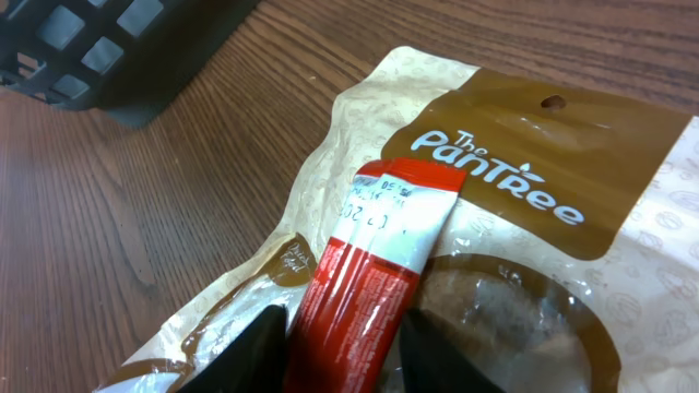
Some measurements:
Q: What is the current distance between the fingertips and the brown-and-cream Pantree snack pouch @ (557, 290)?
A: The gap is 52 millimetres.
